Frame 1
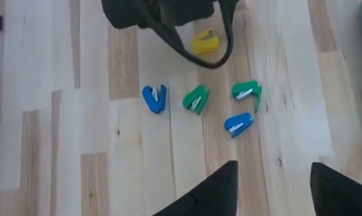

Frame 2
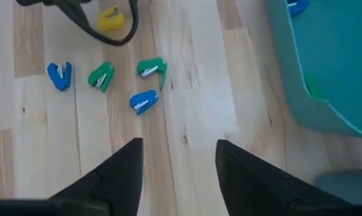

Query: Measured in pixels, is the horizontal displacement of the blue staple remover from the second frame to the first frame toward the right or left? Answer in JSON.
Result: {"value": "right"}
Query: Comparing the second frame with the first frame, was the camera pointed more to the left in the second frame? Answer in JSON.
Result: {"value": "no"}
